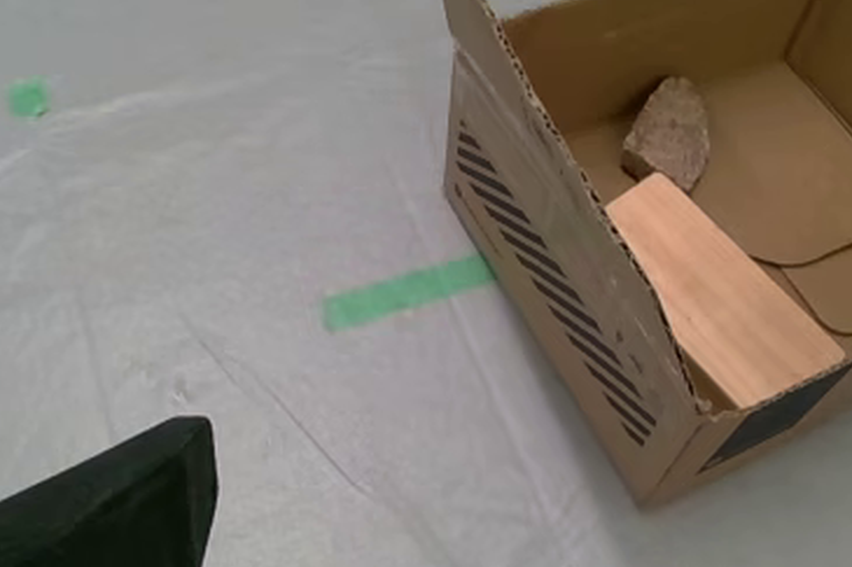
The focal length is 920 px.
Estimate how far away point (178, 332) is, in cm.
42.4
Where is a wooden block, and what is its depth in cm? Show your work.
Location: (668, 136)
Endpoints: (638, 117), (707, 151)
Apparent size = √((707 − 638)² + (151 − 117)²) = 77 px
Physical size ≈ 4.0 cm
Distance from the camera = focal length × physical size ÷ apparent size = 920 × 4.0 ÷ 77 = 47.8 cm
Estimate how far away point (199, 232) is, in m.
0.455
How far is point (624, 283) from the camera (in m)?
0.304
